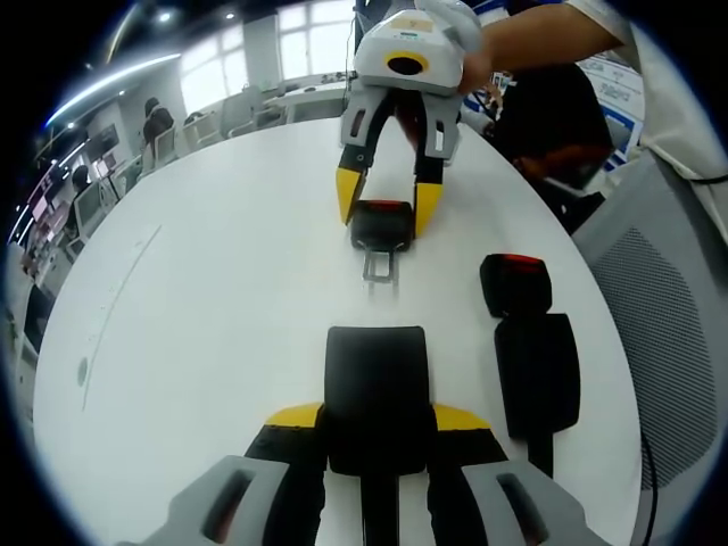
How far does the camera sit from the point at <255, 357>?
5.6 inches

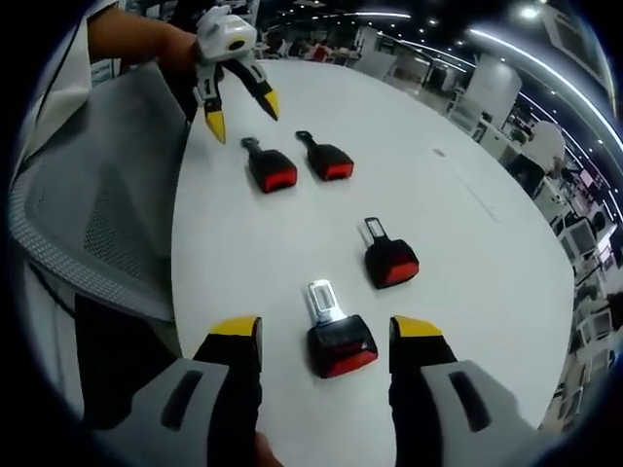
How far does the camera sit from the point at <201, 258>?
7.7 inches

